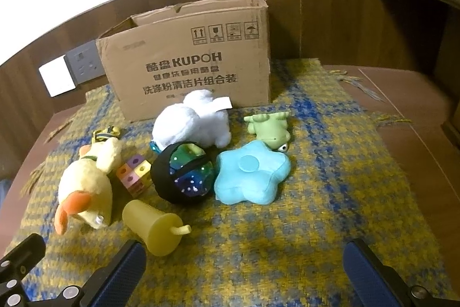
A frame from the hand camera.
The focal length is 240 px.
**Question:** From this camera angle, which side of the white plush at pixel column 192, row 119 should you search to find the yellow plush duck: right or left? Format: JSON
**Answer:** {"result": "left"}

**Question:** If a push sent the white plush sliding toward the yellow plush duck, which direction would it head from the camera's viewpoint, left or right? Format: JSON
**Answer:** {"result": "left"}

**Question:** Which half of the photo could be discarded by mistake without losing the part of the cardboard box at pixel column 158, row 55, right or left? Format: JSON
**Answer:** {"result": "right"}

**Question:** Measuring in pixels up from the bottom edge of the photo, is the white plush at a greater height than the yellow plush duck? Format: JSON
**Answer:** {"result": "yes"}

